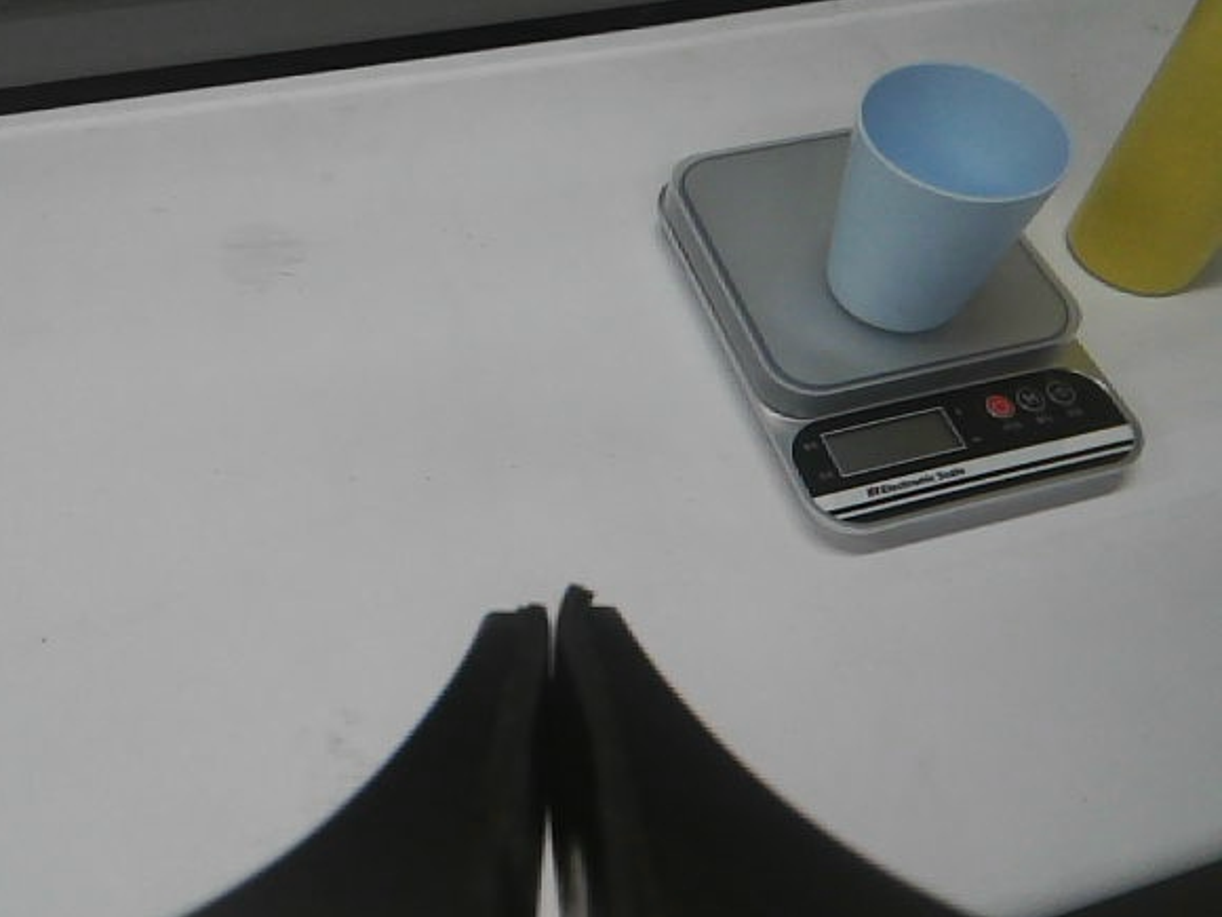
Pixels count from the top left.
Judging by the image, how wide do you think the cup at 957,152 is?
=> Roughly 7.0 centimetres.
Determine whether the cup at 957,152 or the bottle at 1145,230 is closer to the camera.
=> The cup is closer to the camera.
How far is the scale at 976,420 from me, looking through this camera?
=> 42.3 centimetres from the camera.
